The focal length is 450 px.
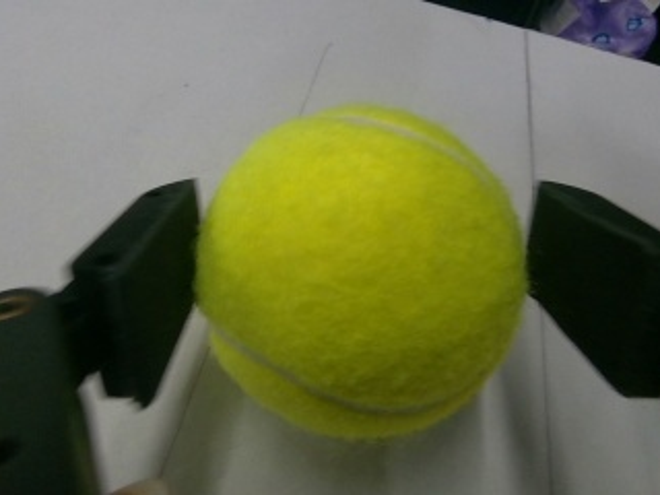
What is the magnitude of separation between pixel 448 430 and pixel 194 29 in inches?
7.03

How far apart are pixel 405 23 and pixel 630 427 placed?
191 millimetres

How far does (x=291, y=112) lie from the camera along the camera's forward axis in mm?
170

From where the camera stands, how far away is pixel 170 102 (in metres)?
0.162

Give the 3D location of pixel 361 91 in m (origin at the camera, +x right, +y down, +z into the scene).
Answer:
(0.013, -0.064, 0.184)

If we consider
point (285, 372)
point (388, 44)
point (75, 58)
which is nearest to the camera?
point (285, 372)

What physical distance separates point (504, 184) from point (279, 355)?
0.439ft

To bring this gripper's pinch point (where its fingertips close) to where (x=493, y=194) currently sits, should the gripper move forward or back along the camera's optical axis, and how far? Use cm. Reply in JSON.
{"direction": "back", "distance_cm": 3.5}

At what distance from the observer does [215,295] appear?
6.9 cm

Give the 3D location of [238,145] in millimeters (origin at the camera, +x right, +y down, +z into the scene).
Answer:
(-32, -36, 156)

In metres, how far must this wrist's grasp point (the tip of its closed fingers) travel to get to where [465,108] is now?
0.112

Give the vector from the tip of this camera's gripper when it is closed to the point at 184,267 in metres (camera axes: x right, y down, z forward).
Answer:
(-0.034, 0.008, -0.022)

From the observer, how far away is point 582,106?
20.4cm

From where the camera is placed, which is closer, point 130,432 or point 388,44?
point 130,432

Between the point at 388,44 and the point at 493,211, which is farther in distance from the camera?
the point at 388,44

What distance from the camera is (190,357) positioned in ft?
0.376

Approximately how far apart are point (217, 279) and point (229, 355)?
0.046ft

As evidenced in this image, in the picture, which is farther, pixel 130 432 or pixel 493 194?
pixel 130 432

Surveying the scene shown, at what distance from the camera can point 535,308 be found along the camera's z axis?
0.460 ft

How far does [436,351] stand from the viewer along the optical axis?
0.217 feet

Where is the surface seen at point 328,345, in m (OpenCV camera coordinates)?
(0.000, 0.013, 0.061)

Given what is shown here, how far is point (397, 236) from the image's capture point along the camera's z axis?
0.065 metres

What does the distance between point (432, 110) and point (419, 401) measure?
0.147m

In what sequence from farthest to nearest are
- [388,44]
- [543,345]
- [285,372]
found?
[388,44] > [543,345] > [285,372]

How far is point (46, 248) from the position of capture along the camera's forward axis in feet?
0.406

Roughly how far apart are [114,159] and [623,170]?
19.7 cm

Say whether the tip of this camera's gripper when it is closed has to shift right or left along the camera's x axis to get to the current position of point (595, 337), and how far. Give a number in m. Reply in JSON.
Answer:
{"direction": "right", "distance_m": 0.042}
